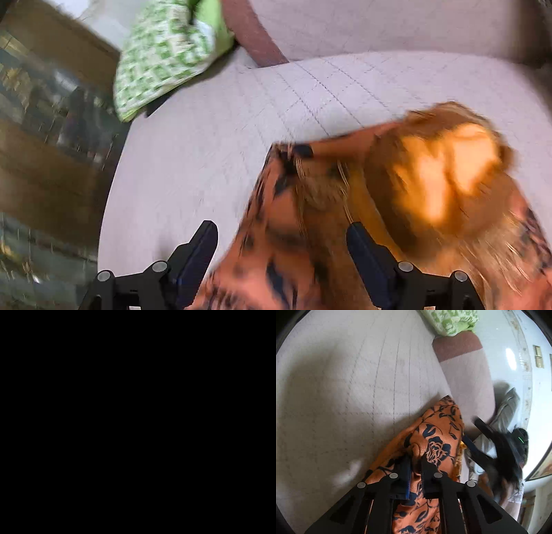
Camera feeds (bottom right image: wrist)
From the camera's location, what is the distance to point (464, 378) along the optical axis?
35.0cm

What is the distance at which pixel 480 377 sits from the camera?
12.99 inches

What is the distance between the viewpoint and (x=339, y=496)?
0.203ft

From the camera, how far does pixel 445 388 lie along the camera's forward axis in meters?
0.265

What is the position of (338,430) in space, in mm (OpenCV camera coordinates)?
(-62, 4, 71)

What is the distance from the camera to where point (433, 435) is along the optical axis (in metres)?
0.134

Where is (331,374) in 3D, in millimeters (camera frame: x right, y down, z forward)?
(-70, -43, 62)

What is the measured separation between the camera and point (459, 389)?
38.3 cm

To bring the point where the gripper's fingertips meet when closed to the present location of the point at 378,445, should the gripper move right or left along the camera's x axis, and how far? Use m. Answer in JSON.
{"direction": "left", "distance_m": 0.036}

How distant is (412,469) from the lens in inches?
3.88

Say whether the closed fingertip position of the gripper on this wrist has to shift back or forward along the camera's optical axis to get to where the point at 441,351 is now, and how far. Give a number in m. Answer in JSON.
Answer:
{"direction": "forward", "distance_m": 0.169}

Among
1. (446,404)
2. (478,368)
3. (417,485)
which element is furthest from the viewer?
(478,368)

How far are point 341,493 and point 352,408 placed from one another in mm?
78

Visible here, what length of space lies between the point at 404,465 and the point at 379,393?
0.248ft

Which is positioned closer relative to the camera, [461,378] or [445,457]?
[445,457]

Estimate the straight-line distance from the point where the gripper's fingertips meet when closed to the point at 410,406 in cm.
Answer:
6.2

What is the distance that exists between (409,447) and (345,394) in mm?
78

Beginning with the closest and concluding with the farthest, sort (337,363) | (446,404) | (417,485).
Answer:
(337,363)
(417,485)
(446,404)

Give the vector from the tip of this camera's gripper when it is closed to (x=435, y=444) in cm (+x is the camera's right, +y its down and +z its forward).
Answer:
(2.7, -1.1, 0.1)

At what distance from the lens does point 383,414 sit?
10.7cm

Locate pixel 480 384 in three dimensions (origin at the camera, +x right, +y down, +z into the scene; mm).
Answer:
(272, -168, 350)

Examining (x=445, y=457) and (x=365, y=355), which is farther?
(x=445, y=457)

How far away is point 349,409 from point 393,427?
0.173ft

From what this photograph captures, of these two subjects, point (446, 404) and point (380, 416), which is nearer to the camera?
point (380, 416)

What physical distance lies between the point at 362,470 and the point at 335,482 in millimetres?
30

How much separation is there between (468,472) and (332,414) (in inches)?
23.95

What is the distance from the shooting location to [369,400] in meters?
0.094
